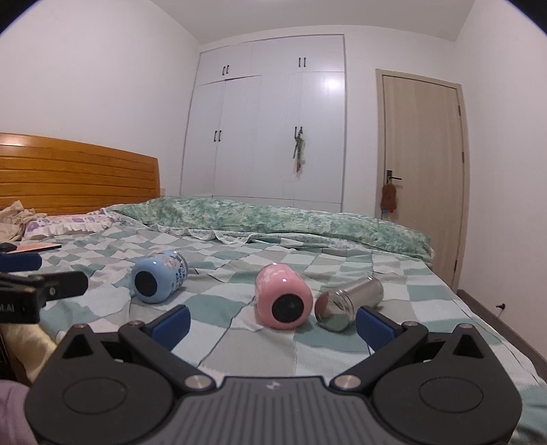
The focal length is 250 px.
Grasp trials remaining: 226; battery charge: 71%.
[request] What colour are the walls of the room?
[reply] White.
[request] Figure out whether the bed located at <342, 342> or the surface at <202, 74> is nearer the camera.
[reply] bed located at <342, 342>
[request] Determine the distance from the bed located at <342, 342> to the surface at <179, 289>. Give it in centimeters. Number only.
[reply] 32.5
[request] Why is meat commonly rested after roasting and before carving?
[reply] Resting helps the meat retain its juices when it is carved.
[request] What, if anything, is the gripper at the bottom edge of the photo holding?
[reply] The gripper is not holding anything.
[request] Estimate how far from the lens the surface at <240, 341> is. Give it in centimeters. Number only.
[reply] 30.5
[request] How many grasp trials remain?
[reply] There are 226 grasp trials remaining.
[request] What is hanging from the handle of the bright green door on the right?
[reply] The door is beige-brown, not green; a reddish-brown item hangs there.
